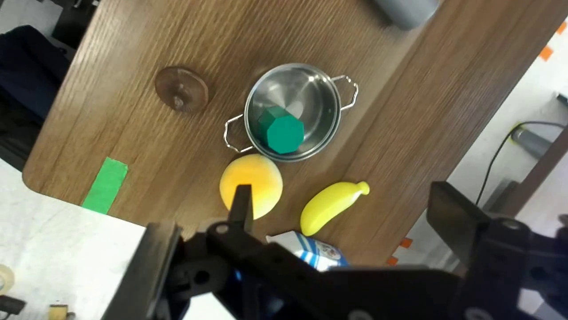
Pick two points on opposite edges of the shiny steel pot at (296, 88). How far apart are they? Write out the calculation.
Physical size ≈ 9.3 cm
Opposite edges: (253, 86), (328, 142)
Size in pixels = √((328 - 253)² + (142 - 86)²) = 94 px
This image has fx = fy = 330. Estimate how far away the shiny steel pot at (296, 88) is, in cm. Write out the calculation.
Distance from the camera = focal length · physical size / size in pixels = 330 · 9.3 / 94 = 32.6 cm
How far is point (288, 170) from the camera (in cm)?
36.4
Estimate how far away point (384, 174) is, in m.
0.404
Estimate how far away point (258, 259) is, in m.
0.091
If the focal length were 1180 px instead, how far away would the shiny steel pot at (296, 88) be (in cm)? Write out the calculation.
Distance from the camera = focal length · physical size / size in pixels = 1180 · 9.3 / 94 = 116.7 cm
